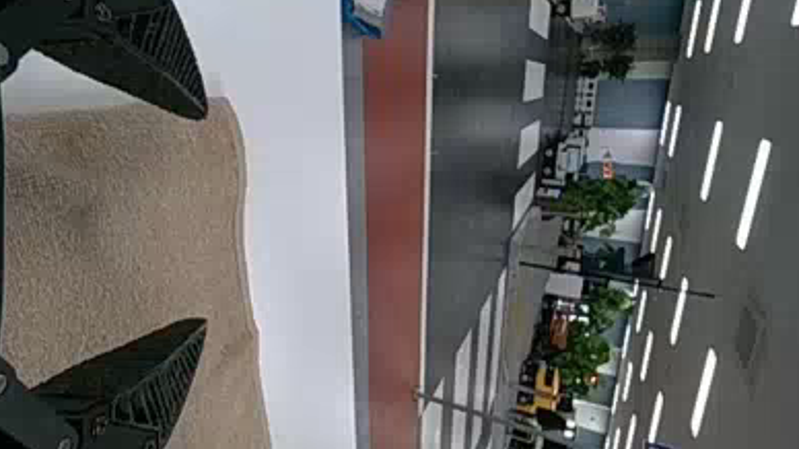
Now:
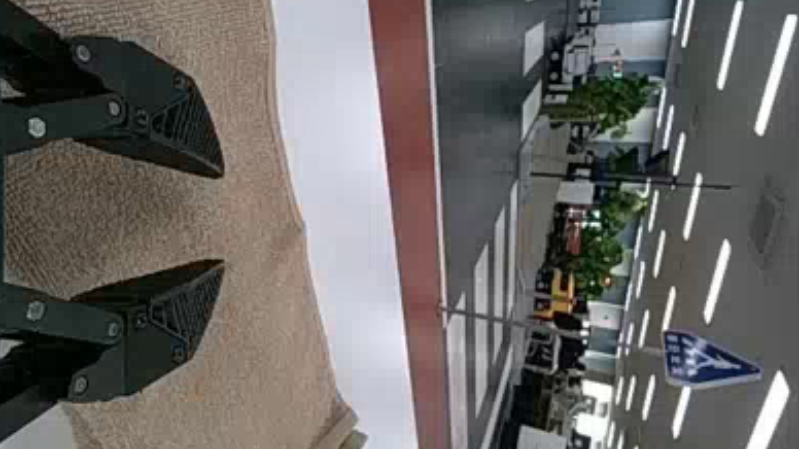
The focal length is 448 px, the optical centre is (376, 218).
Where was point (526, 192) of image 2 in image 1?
[514, 281]
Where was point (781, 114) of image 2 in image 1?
[760, 232]
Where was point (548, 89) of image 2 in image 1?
[541, 183]
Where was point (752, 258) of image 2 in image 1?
[737, 372]
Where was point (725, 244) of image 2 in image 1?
[711, 353]
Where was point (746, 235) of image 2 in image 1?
[731, 349]
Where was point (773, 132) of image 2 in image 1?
[753, 248]
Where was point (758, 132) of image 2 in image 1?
[740, 246]
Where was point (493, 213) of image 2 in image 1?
[479, 299]
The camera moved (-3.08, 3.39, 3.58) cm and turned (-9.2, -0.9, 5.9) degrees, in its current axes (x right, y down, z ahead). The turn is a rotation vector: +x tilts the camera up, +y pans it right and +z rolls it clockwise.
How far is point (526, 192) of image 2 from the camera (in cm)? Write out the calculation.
In image 1: (514, 281)
Lens distortion: small
With the camera's turn undone = (514, 281) rotated by (9.2, 0.9, -5.9) degrees = (523, 194)
Disparity in x = 523 - 526 = -3 px, too small to triangulate
Depth ~ 697.1 cm
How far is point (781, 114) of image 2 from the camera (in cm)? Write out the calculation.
In image 1: (760, 232)
Lens distortion: small
With the camera's turn undone = (760, 232) rotated by (9.2, 0.9, -5.9) degrees = (774, 118)
Disparity in x = 774 - 781 = -7 px, too small to triangulate
Depth ~ 460.1 cm
